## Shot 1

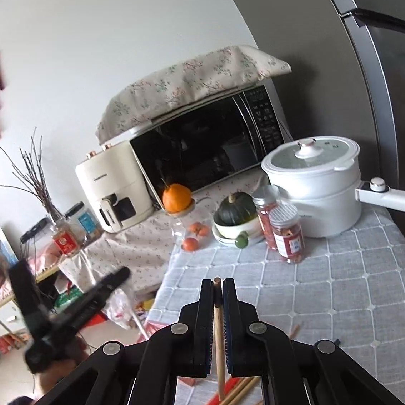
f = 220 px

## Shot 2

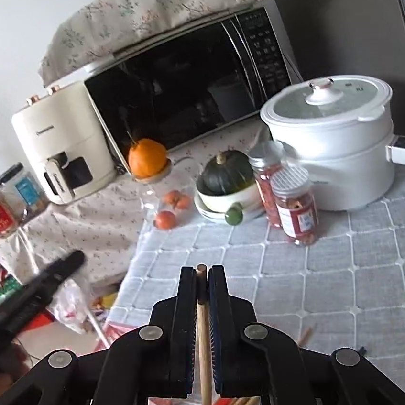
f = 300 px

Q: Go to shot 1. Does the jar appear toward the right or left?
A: Right
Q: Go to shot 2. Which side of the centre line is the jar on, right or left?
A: Right
